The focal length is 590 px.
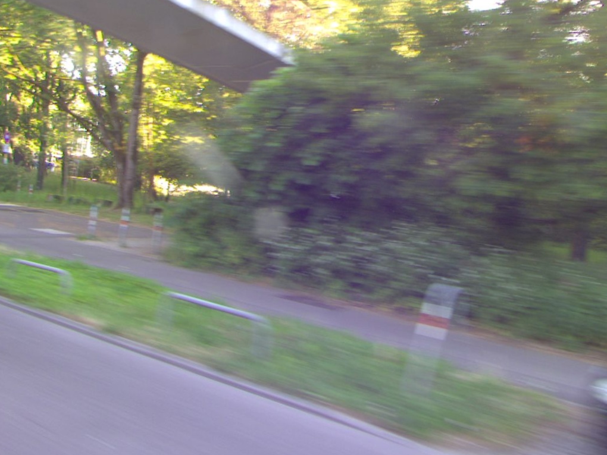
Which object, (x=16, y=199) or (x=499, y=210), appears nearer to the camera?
(x=499, y=210)

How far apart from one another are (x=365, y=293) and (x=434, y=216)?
273 cm

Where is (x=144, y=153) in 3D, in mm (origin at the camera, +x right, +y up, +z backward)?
(-8565, 3891, -32460)

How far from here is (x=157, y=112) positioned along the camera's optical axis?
27.8 metres

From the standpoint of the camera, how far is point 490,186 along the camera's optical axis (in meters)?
8.06

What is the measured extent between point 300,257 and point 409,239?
213cm

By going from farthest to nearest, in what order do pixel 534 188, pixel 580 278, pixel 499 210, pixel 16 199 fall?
pixel 16 199
pixel 499 210
pixel 580 278
pixel 534 188

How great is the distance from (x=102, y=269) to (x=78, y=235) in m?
6.39

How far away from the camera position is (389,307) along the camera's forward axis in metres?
9.92

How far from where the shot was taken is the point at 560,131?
24.9 ft

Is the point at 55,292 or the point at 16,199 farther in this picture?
the point at 16,199

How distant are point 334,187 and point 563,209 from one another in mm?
3722

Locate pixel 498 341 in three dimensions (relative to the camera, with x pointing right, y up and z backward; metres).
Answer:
(2.86, -1.60, -8.42)

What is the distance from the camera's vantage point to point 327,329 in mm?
7379

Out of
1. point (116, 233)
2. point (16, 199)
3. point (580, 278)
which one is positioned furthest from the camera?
point (16, 199)

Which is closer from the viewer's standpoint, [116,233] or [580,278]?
[580,278]

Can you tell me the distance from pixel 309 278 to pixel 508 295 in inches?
151

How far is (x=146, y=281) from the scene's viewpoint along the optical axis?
9.41 m

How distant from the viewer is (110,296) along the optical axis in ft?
27.0

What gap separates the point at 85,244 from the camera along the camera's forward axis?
14.9 m

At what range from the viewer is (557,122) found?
7.54 m

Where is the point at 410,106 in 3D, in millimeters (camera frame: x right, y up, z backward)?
(1563, 1684, -8438)

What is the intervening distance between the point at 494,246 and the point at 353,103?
152 inches
